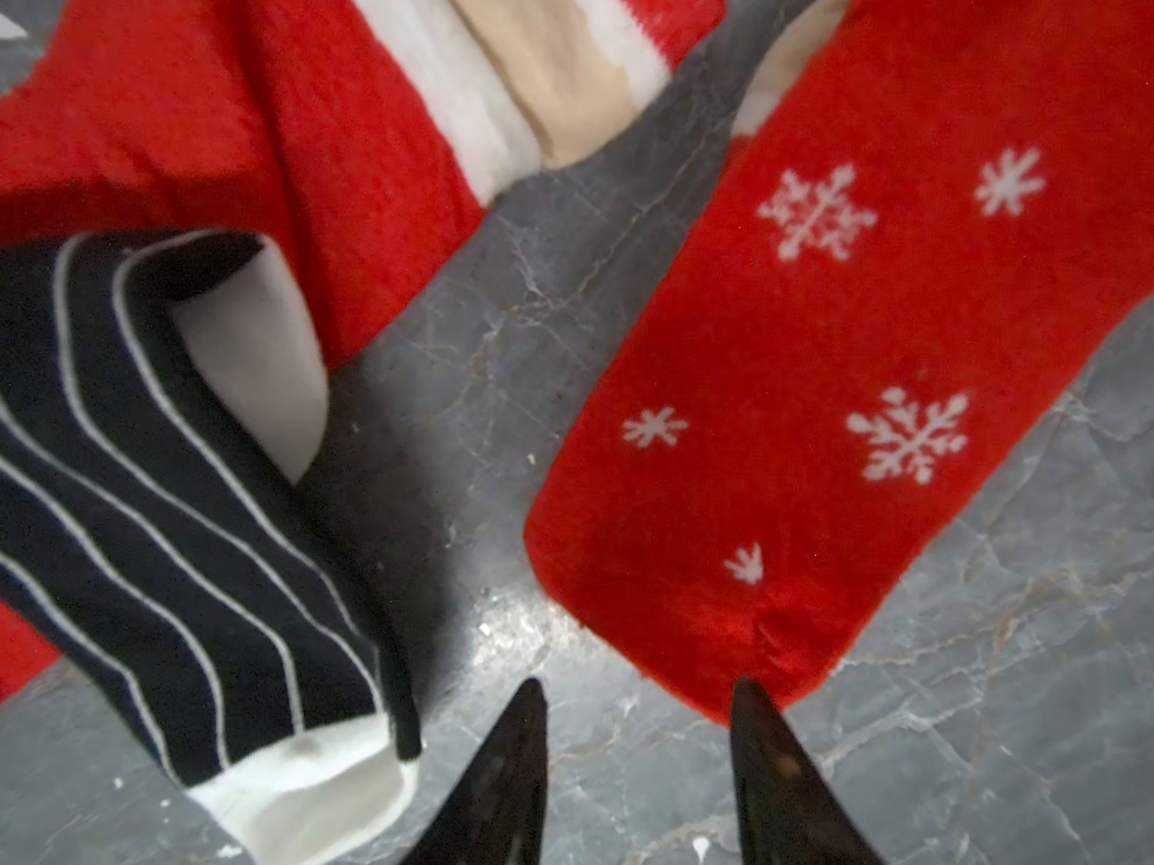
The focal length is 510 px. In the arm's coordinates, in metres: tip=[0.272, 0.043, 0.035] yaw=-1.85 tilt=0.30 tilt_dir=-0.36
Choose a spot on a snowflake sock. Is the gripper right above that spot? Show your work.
Snowflake sock: at (1023, 136)
Where the gripper would land: (648, 642)
Offset right in the picture: about 0.059 m
Offset up in the picture: about 0.094 m
Picture right, in the arm's axes = (cos(yaw), sin(yaw)) = (cos(-1.85), sin(-1.85)) = (-0.276, -0.961)
Picture up, in the arm's axes = (-sin(yaw), cos(yaw)) = (0.961, -0.276)
Move = offset right * picture right + offset up * picture up = 0.059 * (-0.276, -0.961) + 0.094 * (0.961, -0.276) = (0.074, -0.083) m
Target = tip + move = (0.272, 0.043) + (0.074, -0.083) = (0.346, -0.040) m
Distance to move = sqrt(0.074^2 + (-0.083)^2) = 0.111 m
Lined up (within 0.02 m)? 0.111 >= 0.02, so no
